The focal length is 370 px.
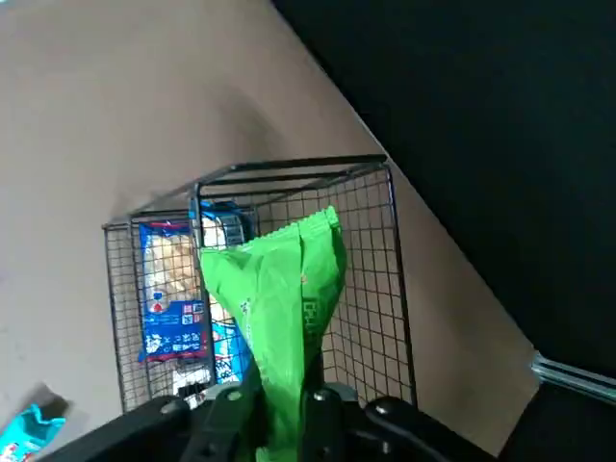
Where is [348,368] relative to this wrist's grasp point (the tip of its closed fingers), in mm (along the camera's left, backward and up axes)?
(-81, -521, -192)

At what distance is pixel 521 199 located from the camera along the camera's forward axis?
58.3 cm

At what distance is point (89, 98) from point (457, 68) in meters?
0.51

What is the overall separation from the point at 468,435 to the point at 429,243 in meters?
0.42

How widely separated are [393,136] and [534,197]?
25.9cm

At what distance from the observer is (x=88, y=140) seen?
527mm

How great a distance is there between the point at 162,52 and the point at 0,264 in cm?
37.6

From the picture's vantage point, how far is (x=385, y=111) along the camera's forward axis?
0.66 meters

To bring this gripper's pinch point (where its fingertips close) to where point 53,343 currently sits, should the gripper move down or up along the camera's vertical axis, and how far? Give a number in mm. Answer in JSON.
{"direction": "down", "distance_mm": 96}

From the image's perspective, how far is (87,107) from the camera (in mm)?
528

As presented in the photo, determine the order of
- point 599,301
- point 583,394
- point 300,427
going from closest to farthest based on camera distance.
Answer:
1. point 300,427
2. point 599,301
3. point 583,394

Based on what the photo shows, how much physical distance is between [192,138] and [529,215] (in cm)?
54.9

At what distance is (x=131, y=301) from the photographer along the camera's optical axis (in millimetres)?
540

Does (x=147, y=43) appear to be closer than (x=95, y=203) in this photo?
No

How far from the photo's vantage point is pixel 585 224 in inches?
21.00

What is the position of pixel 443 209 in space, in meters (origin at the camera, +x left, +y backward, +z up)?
(-0.266, -0.739, 0.046)

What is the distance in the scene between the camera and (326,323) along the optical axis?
0.13 metres

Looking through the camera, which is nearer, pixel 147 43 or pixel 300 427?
pixel 300 427

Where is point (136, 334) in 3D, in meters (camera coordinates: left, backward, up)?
(0.253, -0.541, -0.149)

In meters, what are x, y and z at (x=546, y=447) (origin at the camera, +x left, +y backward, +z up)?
(-0.491, -0.767, -0.445)

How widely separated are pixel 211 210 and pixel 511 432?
0.85 metres

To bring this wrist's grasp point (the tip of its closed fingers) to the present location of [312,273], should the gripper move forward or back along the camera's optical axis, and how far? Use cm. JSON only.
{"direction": "back", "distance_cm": 2.0}

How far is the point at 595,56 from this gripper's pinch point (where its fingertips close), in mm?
440

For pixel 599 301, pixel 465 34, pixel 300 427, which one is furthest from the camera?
pixel 599 301

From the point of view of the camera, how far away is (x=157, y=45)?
569mm

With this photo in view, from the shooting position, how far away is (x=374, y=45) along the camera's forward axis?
1.849ft
